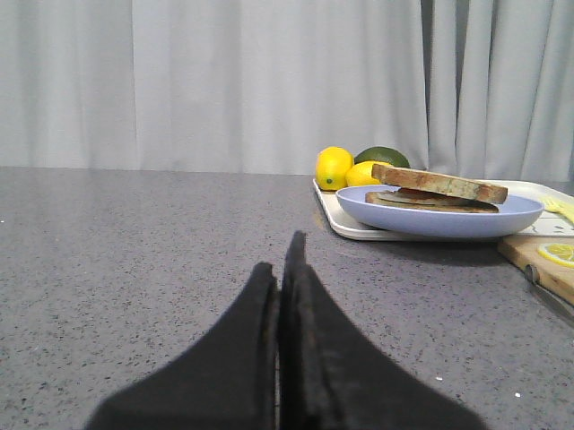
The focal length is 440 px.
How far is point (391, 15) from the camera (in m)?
0.737
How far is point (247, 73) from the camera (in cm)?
75.3
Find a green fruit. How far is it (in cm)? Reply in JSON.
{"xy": [383, 157], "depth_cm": 66.5}
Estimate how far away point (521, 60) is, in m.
0.773
